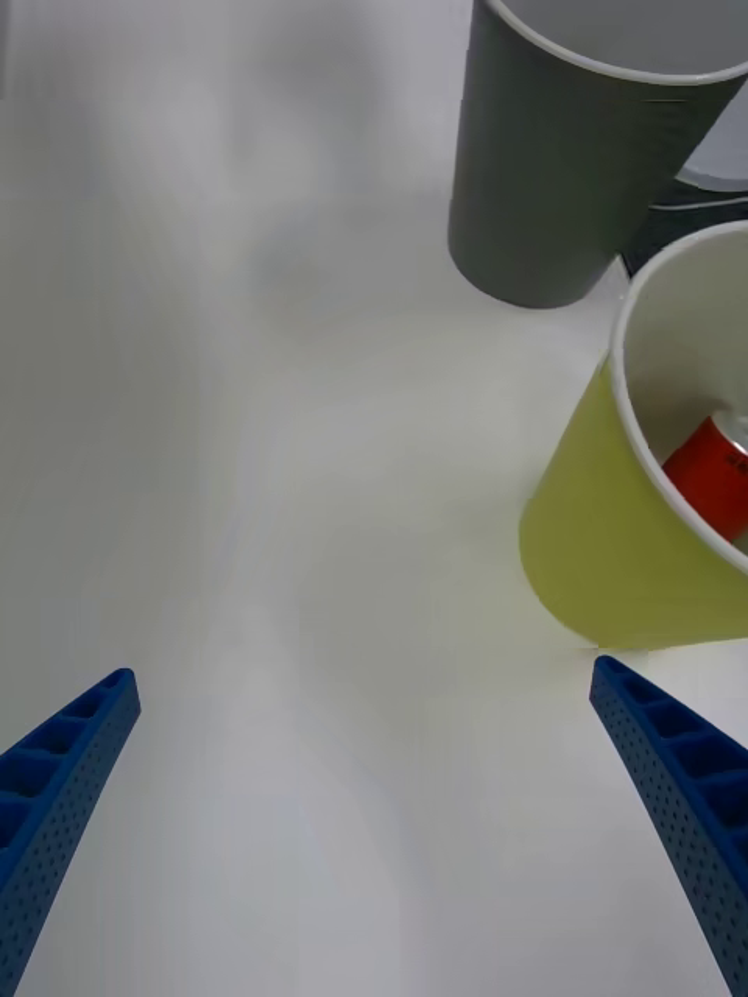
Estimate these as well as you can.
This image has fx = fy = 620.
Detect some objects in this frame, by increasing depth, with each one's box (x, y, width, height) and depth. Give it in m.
1. yellow-green cup: [519, 223, 229, 425], 0.323 m
2. gray cup: [449, 0, 299, 307], 0.383 m

